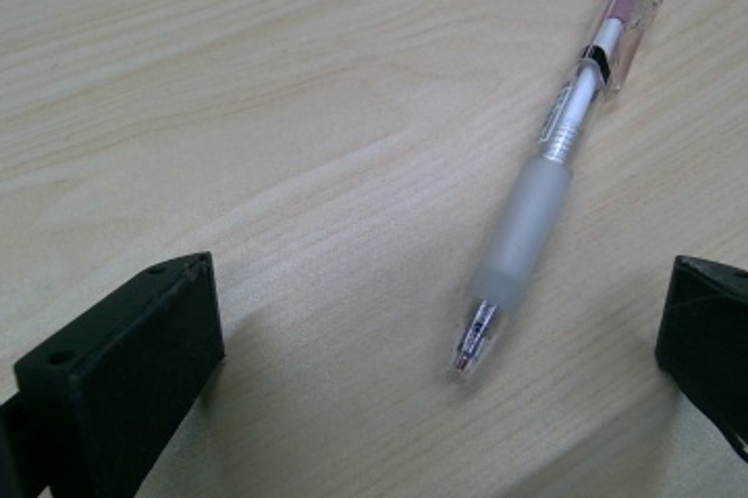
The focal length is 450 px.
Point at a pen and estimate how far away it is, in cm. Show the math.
Position in the image: (503, 270)
Endpoints: (522, 172), (566, 192)
Apparent size = √((566 − 522)² + (192 − 172)²) = 48 px
Physical size ≈ 1.1 cm
Depth = focal length × physical size ÷ apparent size = 450 × 1.1 ÷ 48 = 10.3 cm
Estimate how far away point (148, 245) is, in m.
0.11
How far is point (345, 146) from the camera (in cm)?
12.2
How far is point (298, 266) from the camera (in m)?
0.11
